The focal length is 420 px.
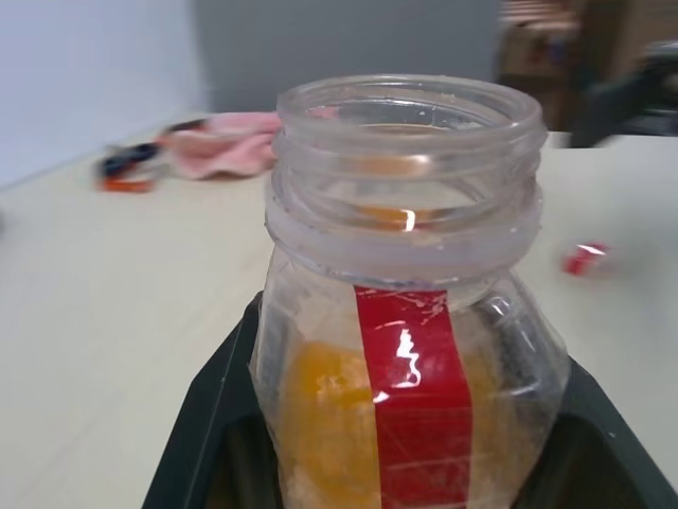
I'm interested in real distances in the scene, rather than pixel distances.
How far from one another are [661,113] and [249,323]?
9.71 inches

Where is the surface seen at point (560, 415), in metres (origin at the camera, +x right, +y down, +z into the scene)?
(0.034, 0.025, 0.064)

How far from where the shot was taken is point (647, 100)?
0.701 feet

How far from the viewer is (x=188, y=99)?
821mm

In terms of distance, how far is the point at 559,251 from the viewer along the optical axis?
0.320 metres

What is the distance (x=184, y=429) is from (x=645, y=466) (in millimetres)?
65

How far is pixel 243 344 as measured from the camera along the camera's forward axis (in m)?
0.072

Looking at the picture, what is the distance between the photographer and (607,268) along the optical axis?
0.306 meters

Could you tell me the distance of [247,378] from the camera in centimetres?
6.7

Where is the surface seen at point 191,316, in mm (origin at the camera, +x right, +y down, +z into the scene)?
(-104, 43, 292)

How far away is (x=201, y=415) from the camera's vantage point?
6.2cm

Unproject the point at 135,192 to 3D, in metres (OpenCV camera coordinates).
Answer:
(-0.244, -0.075, 0.493)

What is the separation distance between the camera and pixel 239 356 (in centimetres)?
7.0

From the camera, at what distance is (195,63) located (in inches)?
32.30
